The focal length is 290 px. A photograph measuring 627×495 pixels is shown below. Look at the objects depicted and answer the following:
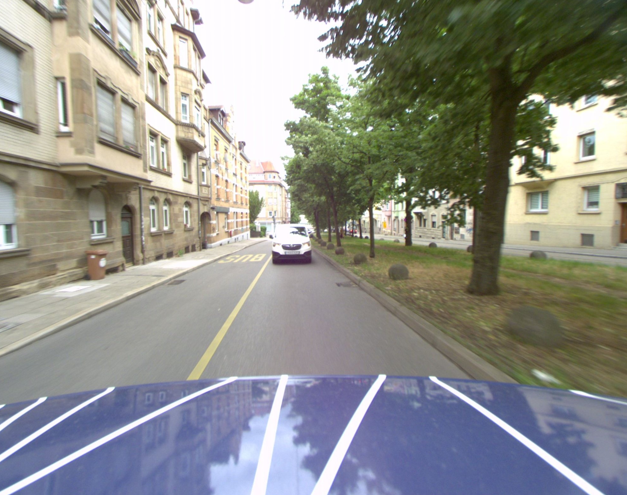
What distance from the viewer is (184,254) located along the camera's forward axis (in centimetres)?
1677

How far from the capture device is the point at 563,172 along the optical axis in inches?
834

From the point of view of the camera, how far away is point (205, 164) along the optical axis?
20577mm

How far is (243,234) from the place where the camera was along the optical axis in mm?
37011

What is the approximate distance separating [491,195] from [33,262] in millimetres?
10322

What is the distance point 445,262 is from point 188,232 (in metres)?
14.5

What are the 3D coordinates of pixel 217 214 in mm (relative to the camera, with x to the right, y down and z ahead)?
(-8861, -2967, 25176)

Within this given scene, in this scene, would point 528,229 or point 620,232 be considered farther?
point 528,229

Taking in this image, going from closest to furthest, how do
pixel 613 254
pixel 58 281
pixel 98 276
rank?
1. pixel 58 281
2. pixel 98 276
3. pixel 613 254

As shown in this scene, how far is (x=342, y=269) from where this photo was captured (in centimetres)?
1137

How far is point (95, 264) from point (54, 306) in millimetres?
2431

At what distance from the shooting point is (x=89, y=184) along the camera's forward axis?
7857 millimetres

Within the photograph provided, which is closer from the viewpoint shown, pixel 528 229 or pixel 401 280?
pixel 401 280

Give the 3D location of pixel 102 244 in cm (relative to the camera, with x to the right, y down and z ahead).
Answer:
(-725, -9, 915)

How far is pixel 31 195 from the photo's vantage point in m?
6.45

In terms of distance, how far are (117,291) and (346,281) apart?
668 cm

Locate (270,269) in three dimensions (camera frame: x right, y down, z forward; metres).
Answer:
(-1.91, 0.89, 11.93)

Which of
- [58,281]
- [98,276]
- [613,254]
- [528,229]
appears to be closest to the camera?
[58,281]

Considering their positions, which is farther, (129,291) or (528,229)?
(528,229)

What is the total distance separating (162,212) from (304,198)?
19.6 metres

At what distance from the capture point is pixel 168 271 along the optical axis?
1120cm

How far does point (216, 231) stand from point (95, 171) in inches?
678

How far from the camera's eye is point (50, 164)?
6.98m
